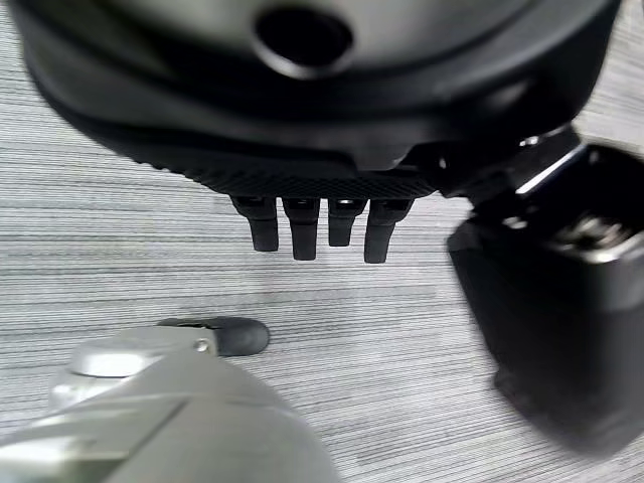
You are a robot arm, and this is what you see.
<question>How far back from the lens is the spot at 210,271, in centimetres?</question>
<answer>54.2</answer>
<question>Between the spot at 459,336 and the spot at 387,295, how far is it, in centimetres?</question>
<answer>22.0</answer>
<question>From the camera's point of view, which is nearer: the spot at 387,295 or the spot at 159,287?</question>
<answer>spot at 159,287</answer>
<question>Next, the distance between the spot at 394,116 and the spot at 157,247. In centimetres, please.</question>
<answer>56.2</answer>
<question>Estimate how far the spot at 17,413 lies from the spot at 210,271 in the physical scene. In centimetres, please.</question>
<answer>34.3</answer>
